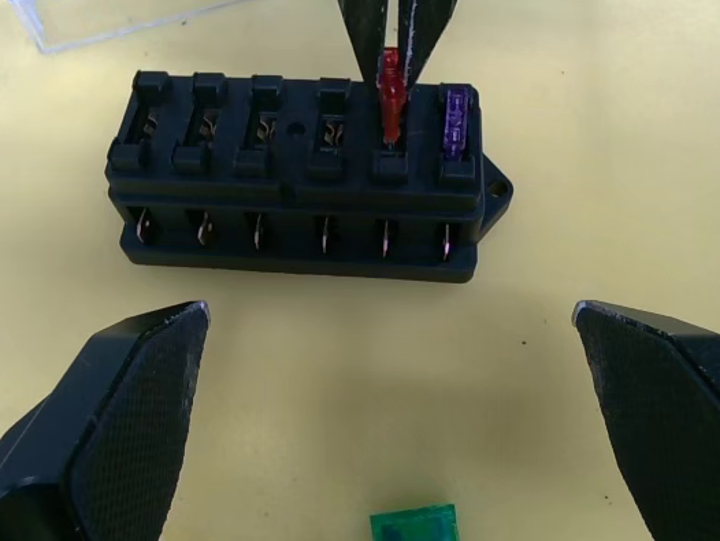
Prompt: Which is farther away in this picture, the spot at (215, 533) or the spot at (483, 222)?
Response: the spot at (483, 222)

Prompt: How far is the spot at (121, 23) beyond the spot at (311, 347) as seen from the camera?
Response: 4.5 centimeters

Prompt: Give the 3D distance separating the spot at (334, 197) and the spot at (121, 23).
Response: 11.3 centimeters

